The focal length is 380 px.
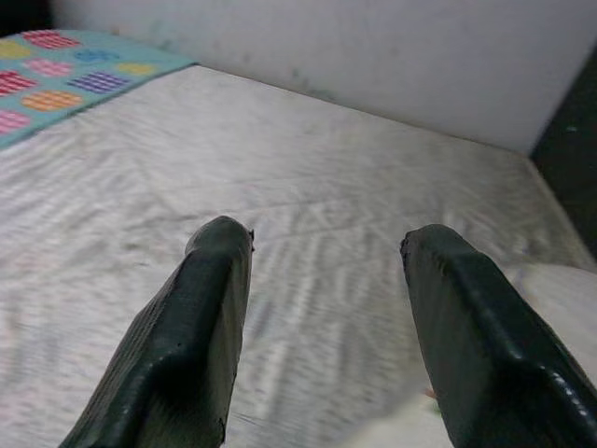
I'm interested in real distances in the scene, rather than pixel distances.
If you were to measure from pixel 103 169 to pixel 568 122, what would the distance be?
1.180 m

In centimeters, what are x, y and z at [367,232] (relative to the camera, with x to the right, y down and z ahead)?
(13.9, 2.3, 74.3)

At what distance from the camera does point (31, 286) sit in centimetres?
51.5

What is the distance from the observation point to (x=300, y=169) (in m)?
0.888

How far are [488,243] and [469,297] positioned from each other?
814 millimetres

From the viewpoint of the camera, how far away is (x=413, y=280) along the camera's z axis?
9.7 cm

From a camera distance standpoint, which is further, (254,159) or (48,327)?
(254,159)

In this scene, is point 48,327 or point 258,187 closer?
point 48,327

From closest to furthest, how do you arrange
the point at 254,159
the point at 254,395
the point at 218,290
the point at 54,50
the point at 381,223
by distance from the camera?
1. the point at 218,290
2. the point at 254,395
3. the point at 381,223
4. the point at 254,159
5. the point at 54,50

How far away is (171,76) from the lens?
3.953ft

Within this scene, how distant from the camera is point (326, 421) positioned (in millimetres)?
441

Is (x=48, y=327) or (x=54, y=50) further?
(x=54, y=50)

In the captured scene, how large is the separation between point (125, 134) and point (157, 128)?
78mm

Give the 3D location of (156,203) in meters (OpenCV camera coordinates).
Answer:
(-0.259, -0.032, 0.699)

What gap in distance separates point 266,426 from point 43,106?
906 mm

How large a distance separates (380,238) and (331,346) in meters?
0.277

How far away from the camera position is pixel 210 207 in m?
0.716

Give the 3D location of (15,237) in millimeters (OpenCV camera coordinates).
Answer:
(-430, 25, 580)

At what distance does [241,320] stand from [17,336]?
0.504 m

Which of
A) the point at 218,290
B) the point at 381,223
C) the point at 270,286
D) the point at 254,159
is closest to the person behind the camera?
the point at 218,290

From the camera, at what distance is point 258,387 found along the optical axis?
45.7cm

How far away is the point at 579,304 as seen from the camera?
1.525 feet

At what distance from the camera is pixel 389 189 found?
0.886 metres
